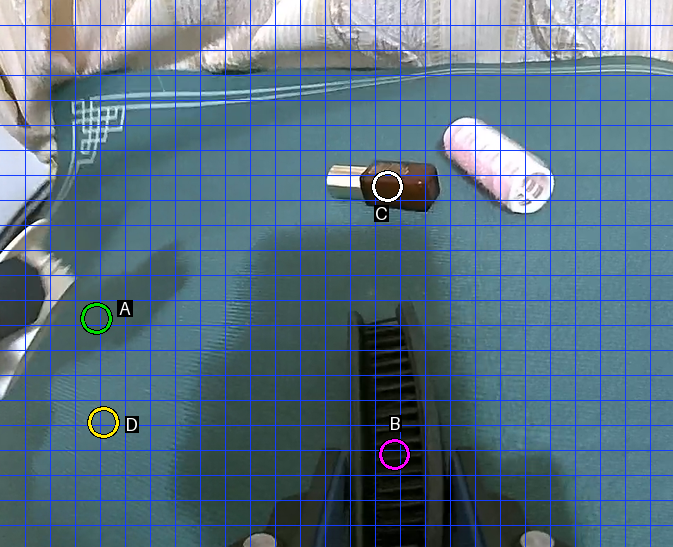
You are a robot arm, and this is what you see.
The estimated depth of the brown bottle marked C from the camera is 0.215 meters.
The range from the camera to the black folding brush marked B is 0.111 meters.
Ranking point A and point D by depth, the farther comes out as point A.
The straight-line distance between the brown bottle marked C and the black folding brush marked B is 0.140 meters.
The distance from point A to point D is 0.086 meters.
